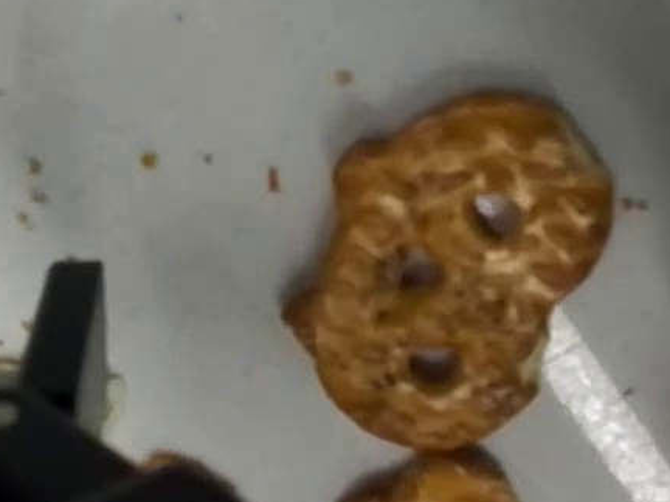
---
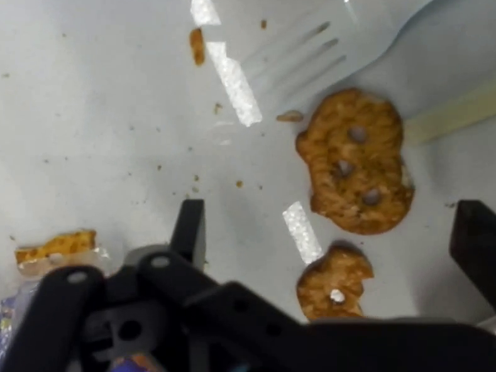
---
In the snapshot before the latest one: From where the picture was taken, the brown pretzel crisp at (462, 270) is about 16.8 centimetres away.
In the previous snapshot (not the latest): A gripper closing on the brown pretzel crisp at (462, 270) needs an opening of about 3.7 centimetres.
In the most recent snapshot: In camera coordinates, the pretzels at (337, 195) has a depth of 18.5 centimetres.
